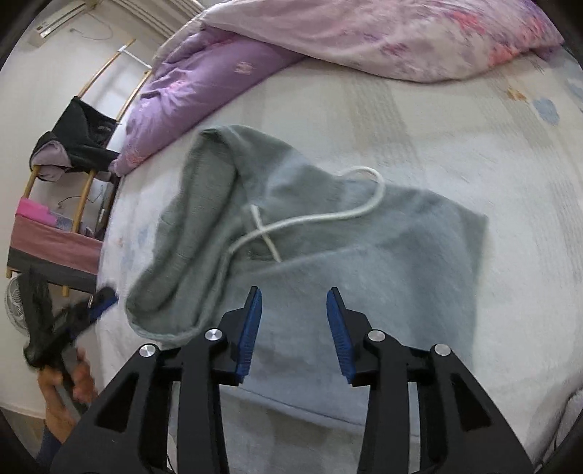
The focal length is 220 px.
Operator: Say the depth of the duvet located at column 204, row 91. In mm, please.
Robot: 423 mm or so.
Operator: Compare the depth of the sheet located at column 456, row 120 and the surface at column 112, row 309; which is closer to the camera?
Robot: The sheet located at column 456, row 120.
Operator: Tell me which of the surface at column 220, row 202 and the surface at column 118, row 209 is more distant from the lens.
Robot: The surface at column 118, row 209 is farther.
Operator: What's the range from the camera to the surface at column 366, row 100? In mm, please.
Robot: Around 272 mm.
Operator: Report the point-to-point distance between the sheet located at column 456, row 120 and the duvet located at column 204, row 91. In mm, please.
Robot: Best guess: 516 mm.
